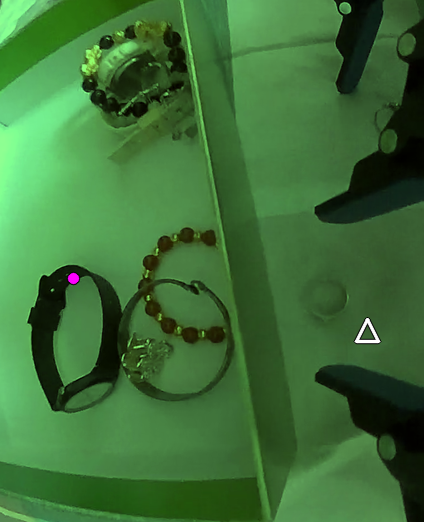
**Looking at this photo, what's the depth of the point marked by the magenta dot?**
Roughly 189 mm from the viewpoint.

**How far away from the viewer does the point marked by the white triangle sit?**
Approximately 135 mm.

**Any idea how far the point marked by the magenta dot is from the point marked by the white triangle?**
I'd say 158 mm.

